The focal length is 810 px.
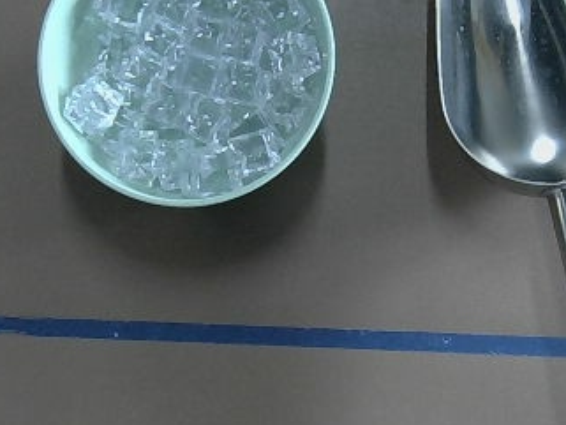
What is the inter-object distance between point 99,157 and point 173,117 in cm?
4.0

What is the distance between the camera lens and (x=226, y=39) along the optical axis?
15.73 inches

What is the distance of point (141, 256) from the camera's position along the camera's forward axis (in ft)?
1.392

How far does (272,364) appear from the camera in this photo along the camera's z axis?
0.412 meters

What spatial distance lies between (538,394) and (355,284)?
108mm

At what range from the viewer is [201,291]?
0.420m

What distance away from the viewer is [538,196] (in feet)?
1.242

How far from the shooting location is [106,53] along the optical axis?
40.2 cm

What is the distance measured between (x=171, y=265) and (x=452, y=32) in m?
0.182

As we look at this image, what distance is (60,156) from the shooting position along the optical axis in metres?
0.434

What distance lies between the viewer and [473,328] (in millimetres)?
407

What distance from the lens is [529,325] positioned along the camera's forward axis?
406 millimetres

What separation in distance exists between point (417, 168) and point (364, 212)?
0.036 meters

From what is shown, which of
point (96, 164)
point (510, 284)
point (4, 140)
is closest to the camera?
point (96, 164)

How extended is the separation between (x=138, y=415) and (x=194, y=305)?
6.3 centimetres

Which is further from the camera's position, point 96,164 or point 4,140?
point 4,140

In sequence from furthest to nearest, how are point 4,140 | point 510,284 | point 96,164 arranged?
point 4,140, point 510,284, point 96,164

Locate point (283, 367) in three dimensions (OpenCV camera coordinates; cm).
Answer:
(0.0, 7.9, 41.2)

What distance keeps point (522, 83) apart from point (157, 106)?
17.6cm

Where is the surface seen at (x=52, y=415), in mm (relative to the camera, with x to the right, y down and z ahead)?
(-118, 104, 417)

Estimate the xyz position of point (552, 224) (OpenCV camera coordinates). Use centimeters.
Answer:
(13.8, 0.6, 41.2)

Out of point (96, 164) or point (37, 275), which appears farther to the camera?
point (37, 275)

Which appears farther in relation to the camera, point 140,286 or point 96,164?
point 140,286
